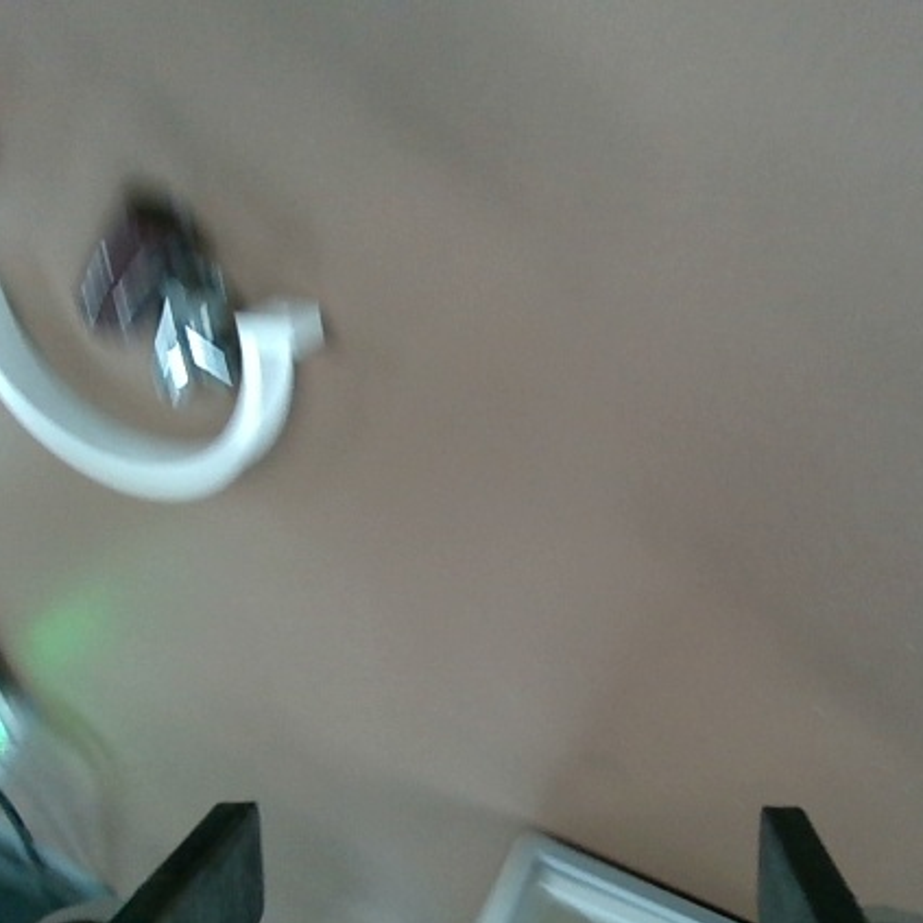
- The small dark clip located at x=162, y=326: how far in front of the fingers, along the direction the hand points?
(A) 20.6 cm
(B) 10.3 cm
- (A) 20.6 cm
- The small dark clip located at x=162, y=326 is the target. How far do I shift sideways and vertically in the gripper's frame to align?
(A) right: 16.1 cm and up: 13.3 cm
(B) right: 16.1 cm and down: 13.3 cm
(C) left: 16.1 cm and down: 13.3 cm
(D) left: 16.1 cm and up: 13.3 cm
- (D) left: 16.1 cm and up: 13.3 cm
